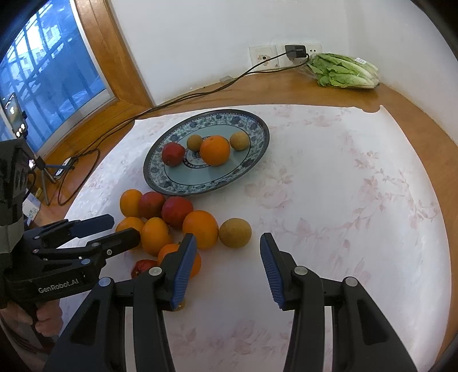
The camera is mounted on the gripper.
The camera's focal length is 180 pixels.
Putting the bagged lettuce and the yellow fruit near (x=236, y=230) in a lunchbox without changing their sideways order in the image, on which side does the bagged lettuce end up: right or left? right
After releasing the yellow fruit near (x=236, y=230), which way in the camera image should the wrist move to get to the bagged lettuce, right or left? right
Tearing strips off a print of this image starting at its top, which of the yellow fruit near (x=236, y=230) or the bagged lettuce is torn away first? the bagged lettuce
